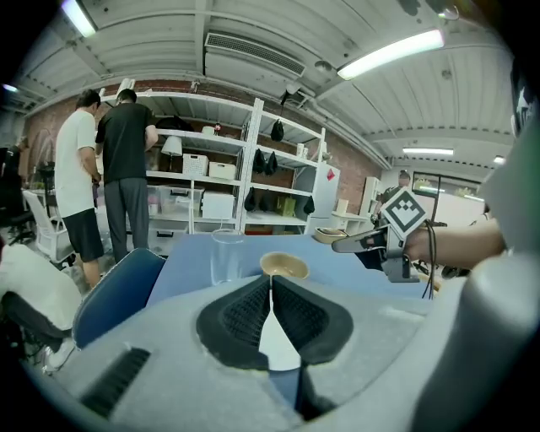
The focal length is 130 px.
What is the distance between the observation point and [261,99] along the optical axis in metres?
1.717

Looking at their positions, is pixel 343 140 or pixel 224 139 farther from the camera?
pixel 343 140

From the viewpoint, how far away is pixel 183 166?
1.124 m

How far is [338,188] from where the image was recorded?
2852 mm

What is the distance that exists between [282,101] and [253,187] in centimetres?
136.6

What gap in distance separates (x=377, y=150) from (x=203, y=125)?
14.979 feet

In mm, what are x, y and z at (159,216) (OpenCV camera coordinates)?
(-1096, 23, 1020)

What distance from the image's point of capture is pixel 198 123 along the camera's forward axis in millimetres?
1435

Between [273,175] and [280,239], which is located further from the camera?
[273,175]

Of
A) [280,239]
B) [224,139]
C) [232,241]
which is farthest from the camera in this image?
[224,139]

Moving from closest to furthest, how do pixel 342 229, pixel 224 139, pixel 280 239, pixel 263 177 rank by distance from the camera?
pixel 280 239, pixel 224 139, pixel 263 177, pixel 342 229

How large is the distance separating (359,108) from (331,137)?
34.45 inches

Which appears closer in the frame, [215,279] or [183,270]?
[215,279]

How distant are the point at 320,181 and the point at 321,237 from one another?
1380 mm

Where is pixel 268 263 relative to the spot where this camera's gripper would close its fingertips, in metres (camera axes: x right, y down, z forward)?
(-0.013, 0.076, 0.210)

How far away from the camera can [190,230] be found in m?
1.022

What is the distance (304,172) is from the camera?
1953mm

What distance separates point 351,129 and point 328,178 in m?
1.451

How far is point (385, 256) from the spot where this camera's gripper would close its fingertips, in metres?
0.218

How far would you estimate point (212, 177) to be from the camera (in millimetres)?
1169

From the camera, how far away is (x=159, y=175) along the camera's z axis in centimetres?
98.2

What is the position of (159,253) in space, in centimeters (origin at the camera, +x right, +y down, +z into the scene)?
(-120.5, 42.8, 108.7)

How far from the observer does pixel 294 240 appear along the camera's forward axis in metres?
0.572

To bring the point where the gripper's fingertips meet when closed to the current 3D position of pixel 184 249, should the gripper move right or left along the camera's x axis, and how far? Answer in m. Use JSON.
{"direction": "left", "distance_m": 0.273}

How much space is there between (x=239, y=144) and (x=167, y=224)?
3.681 ft

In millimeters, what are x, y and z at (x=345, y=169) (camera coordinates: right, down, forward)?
(1855, -1115, 2803)

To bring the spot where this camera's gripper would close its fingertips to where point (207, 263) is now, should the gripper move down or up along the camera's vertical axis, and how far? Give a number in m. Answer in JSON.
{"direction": "down", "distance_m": 0.079}
